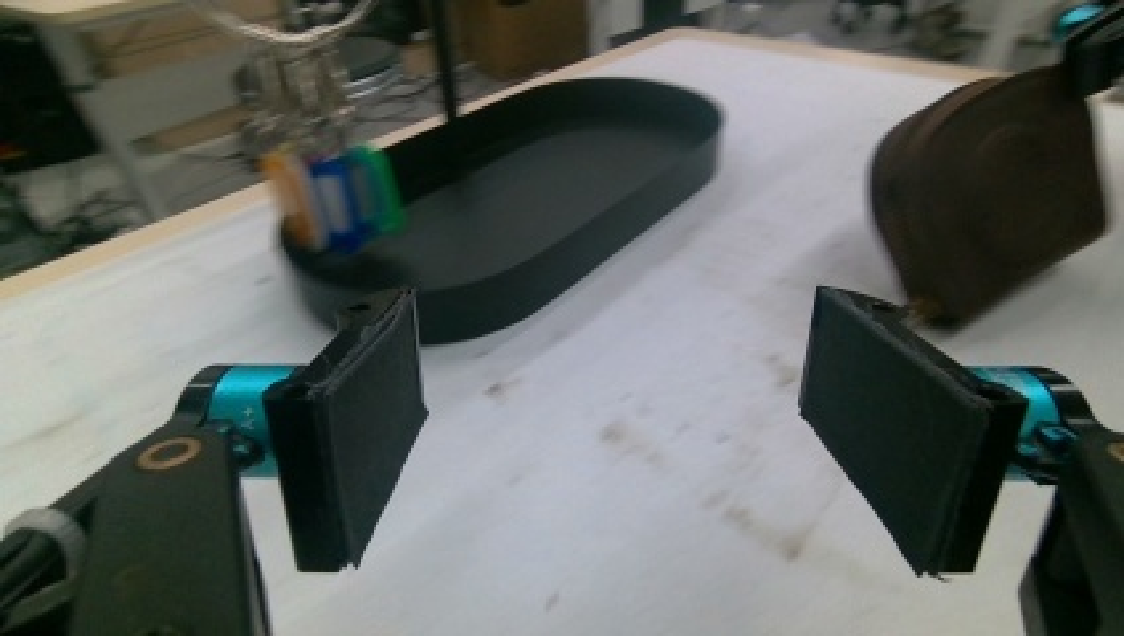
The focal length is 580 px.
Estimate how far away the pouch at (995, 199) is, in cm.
24.8
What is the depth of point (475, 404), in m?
0.226
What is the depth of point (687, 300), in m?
0.269
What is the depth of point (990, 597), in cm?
16.0
